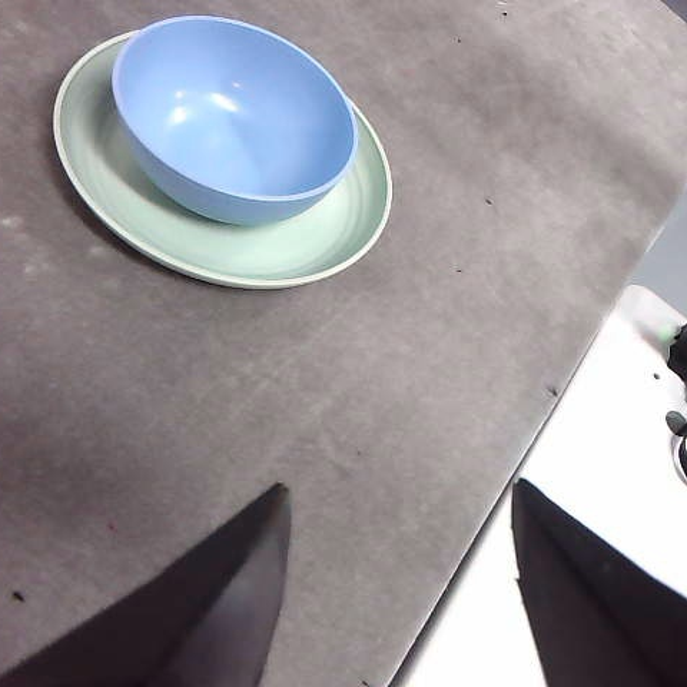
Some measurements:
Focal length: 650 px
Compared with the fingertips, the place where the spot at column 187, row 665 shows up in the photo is lower.
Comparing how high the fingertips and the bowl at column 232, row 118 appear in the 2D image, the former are lower.
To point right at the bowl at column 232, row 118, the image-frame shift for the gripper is up.
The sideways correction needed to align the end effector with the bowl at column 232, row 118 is 4.4 in to the left.
